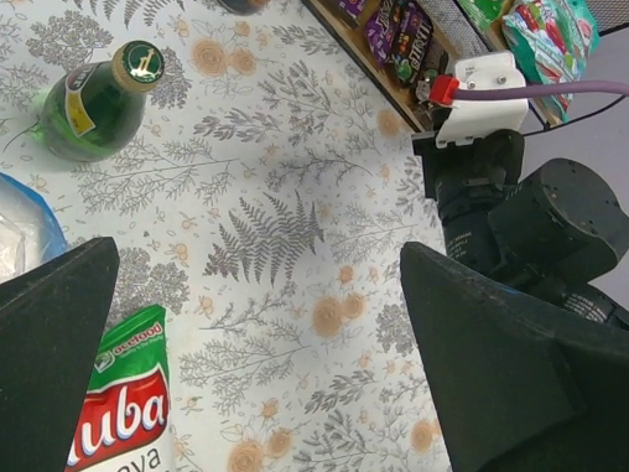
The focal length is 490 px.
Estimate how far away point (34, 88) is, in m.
0.414
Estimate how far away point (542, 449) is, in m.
0.076
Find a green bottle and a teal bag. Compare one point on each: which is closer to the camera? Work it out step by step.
Green bottle: at (93, 109), depth: about 31.4 cm
Teal bag: at (550, 29), depth: about 50.7 cm
Compare the depths: 31.4 < 50.7
Closer to the camera: green bottle
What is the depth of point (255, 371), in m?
0.498
